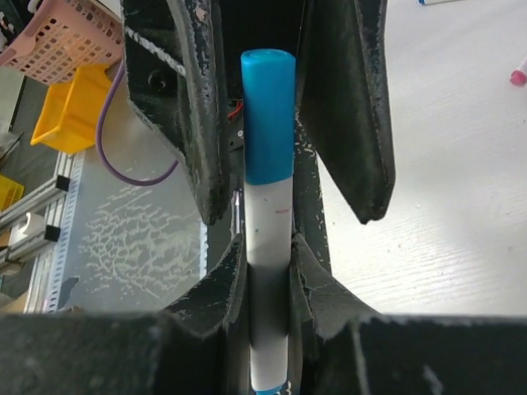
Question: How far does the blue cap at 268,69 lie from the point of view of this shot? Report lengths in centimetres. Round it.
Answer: 8cm

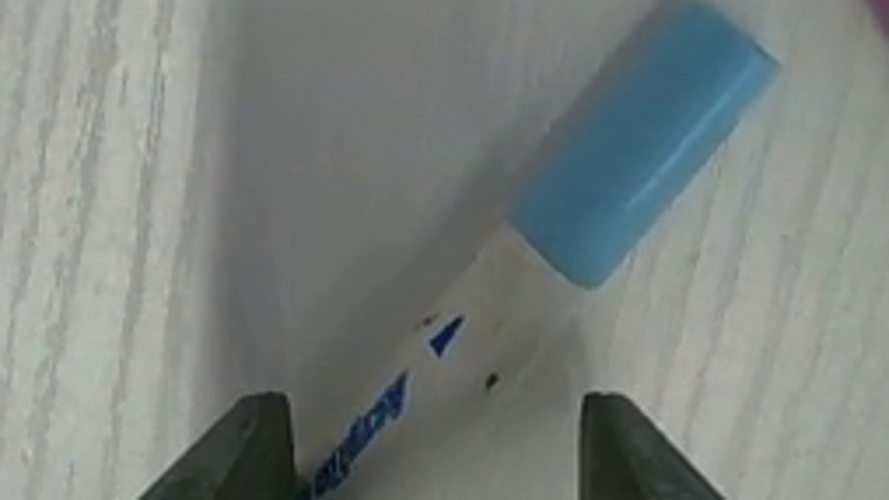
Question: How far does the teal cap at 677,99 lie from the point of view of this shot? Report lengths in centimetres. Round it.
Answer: 14cm

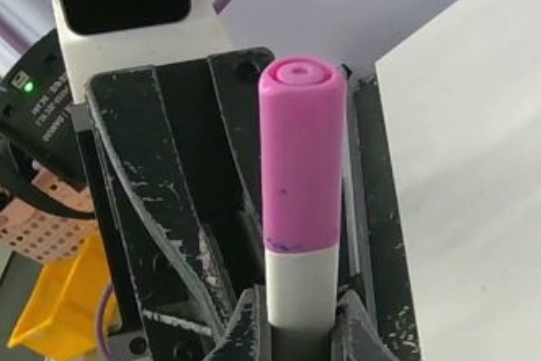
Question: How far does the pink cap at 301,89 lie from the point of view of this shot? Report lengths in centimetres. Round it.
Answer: 9cm

